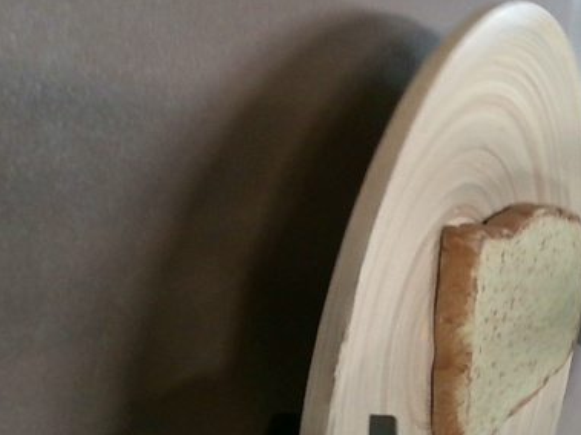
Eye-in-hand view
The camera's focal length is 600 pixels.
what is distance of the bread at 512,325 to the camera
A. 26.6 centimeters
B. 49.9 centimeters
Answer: A. 26.6 centimeters
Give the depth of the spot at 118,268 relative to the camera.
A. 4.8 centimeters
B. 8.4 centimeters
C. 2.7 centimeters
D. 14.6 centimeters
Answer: D. 14.6 centimeters
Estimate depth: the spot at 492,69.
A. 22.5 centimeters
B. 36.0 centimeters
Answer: A. 22.5 centimeters
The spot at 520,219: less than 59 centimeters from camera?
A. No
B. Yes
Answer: B. Yes
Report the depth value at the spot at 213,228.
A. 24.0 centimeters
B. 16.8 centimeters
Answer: B. 16.8 centimeters
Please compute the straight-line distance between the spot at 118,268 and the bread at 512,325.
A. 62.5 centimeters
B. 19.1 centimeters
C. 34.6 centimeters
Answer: B. 19.1 centimeters
